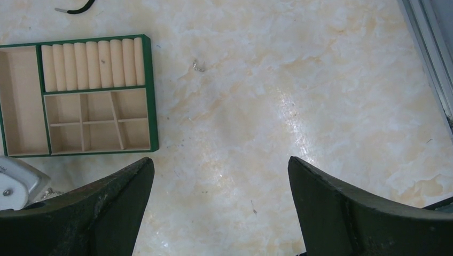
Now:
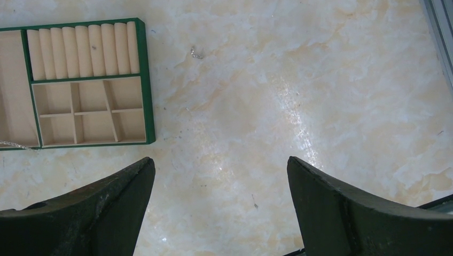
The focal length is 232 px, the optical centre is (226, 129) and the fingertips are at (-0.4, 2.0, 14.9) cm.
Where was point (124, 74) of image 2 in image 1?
[130, 86]
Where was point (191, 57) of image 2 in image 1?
[193, 70]
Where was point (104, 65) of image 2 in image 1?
[112, 78]
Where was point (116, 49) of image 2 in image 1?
[123, 63]
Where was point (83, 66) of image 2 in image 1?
[92, 78]
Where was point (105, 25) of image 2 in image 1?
[114, 41]
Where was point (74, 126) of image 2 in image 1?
[82, 135]
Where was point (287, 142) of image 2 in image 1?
[284, 149]
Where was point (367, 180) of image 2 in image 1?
[362, 186]
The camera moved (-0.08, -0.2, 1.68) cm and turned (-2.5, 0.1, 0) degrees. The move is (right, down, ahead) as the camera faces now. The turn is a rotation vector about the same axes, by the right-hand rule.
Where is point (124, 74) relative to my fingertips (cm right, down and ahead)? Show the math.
Same point in image 1: (130, 86)
Lens distortion: small
With the camera's turn undone = (130, 86) rotated by (2.5, -0.1, 0) degrees = (129, 75)
Disparity in x = 129 - 124 = 5 px, too small to triangulate
Depth ≈ 28.5 cm
Right of the camera ≈ -12.7 cm
Down from the camera ≈ -6.8 cm
From the fingertips = (right, down, depth) - fingertips = (-12.7, -6.8, 28.5) - (-0.4, 2.0, 14.9) = (-12.3, -8.8, 13.6) cm
Would closing now pinch that exact spot? no
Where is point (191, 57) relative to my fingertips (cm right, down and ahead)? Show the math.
Same point in image 1: (193, 70)
Lens distortion: small
With the camera's turn undone = (193, 70) rotated by (2.5, -0.1, 0) degrees = (192, 59)
Disparity in y = 59 - 57 = 2 px, too small to triangulate
Depth ≈ 29.8 cm
Right of the camera = (x - centre x) * depth / focal length = (191 - 226) * 29.8 / 232 = -4.5 cm
Down from the camera = (y - centre y) * depth / focal length = (57 - 129) * 29.8 / 232 = -9.2 cm
From the fingertips = (right, down, depth) - fingertips = (-4.5, -9.2, 29.8) - (-0.4, 2.0, 14.9) = (-4.1, -11.2, 14.9) cm
Would closing now pinch that exact spot? no
